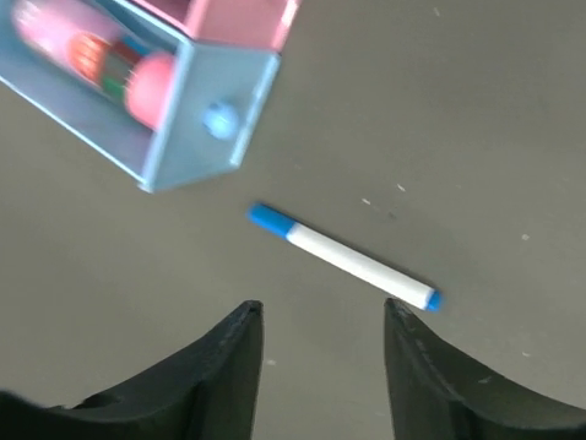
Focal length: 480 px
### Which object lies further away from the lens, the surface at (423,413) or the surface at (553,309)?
surface at (553,309)

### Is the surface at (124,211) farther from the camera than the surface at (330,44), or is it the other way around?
surface at (124,211)

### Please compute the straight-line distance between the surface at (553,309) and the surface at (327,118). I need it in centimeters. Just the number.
15.5

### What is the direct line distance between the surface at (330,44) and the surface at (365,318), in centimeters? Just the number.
15.5

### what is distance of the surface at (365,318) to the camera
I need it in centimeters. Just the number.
28.1

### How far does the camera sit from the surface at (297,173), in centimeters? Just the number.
28.3

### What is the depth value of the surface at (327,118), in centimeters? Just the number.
26.8

